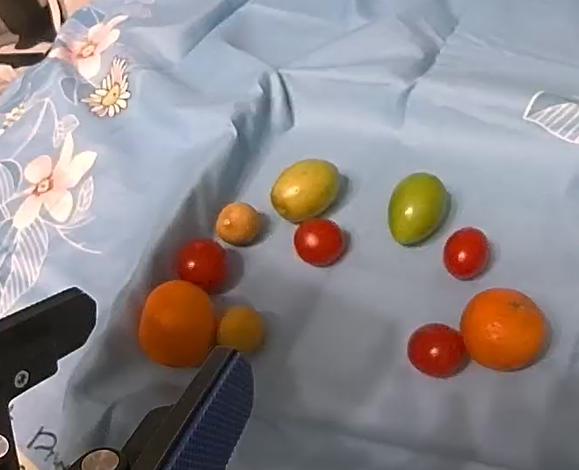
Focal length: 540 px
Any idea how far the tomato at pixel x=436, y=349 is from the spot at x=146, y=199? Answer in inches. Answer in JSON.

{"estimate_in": 9}

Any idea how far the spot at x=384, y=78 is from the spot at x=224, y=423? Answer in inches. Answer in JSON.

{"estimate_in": 13}

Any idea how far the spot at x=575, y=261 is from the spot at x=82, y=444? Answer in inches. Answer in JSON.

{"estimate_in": 11}

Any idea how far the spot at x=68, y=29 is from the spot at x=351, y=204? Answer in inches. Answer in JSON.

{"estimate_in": 17}

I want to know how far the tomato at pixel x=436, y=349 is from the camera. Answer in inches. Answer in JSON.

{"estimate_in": 10}

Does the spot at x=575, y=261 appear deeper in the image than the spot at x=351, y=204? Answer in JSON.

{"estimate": false}

